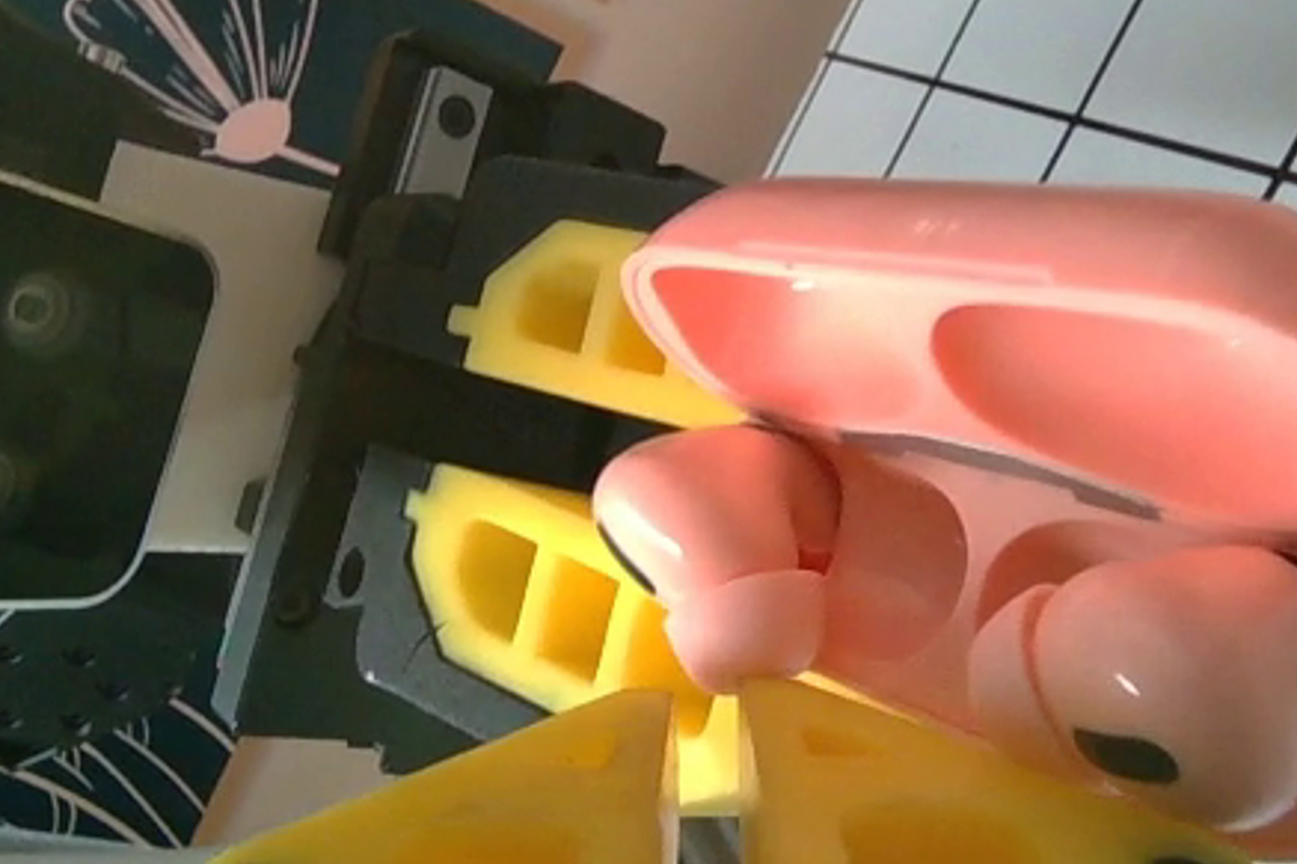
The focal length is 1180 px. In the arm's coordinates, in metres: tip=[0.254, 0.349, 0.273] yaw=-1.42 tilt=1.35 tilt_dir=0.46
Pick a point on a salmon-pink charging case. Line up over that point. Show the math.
Salmon-pink charging case: pixel (1191, 357)
Where the gripper would land: right of the image
Offset right in the image ≈ 0.047 m (as if seen from straight overhead; perspective puts the point's pixel left of the landing spot)
Offset up in the image ≈ 0.010 m
Image right, in the arm's axes = (cos(yaw), sin(yaw)) = (cos(-1.42), sin(-1.42)) = (0.150, -0.989)
Image up, in the arm's axes = (-sin(yaw), cos(yaw)) = (0.989, 0.150)
Move = offset right × image right + offset up × image up = 0.047 × (0.150, -0.989) + 0.010 × (0.989, 0.150) = (0.017, -0.045) m
Goal = tip + move = (0.254, 0.349) + (0.017, -0.045) = (0.271, 0.304) m
Distance to move = √(0.017² + (-0.045)²) = 0.048 m
Lined up to begin with (within 0.02 m)? 0.048 ≥ 0.02, so no
